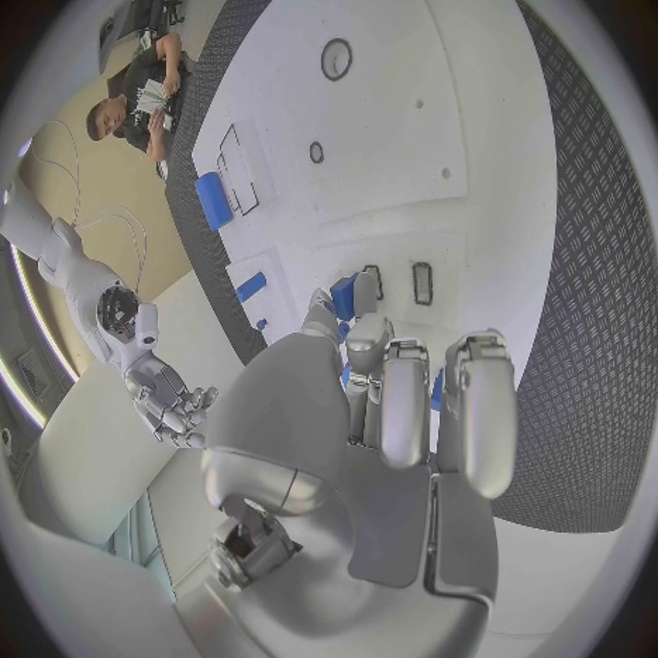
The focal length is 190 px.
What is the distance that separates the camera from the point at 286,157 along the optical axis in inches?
4.89

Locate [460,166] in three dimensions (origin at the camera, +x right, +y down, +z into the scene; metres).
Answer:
(0.061, -0.062, 0.066)

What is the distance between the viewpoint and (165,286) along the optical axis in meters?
1.071

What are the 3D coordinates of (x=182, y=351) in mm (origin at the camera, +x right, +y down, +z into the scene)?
(-1090, 128, 1178)

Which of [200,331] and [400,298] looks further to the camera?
[200,331]

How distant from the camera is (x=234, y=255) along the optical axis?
0.876 feet

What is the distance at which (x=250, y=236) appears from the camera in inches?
8.43

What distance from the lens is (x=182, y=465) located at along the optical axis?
100.0 centimetres

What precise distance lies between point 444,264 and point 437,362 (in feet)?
0.217

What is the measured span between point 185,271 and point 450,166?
160.1 cm

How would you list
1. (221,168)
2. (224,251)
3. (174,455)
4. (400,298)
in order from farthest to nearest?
(174,455) > (224,251) > (221,168) > (400,298)

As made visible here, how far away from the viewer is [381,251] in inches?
4.69

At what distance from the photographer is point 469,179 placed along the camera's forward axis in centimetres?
6.8

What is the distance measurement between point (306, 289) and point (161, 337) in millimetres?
1440

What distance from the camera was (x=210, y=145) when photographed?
17.4cm

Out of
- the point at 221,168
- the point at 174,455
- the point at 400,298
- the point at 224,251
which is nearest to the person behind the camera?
the point at 400,298

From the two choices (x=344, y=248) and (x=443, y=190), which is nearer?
(x=443, y=190)

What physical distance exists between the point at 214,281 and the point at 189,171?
21.3cm

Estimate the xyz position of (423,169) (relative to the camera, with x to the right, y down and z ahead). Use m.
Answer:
(0.047, -0.064, 0.077)

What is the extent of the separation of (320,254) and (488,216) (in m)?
0.123

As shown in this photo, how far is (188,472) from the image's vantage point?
0.963 m

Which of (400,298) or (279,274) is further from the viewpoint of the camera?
(279,274)

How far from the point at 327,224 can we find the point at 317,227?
0.011 meters
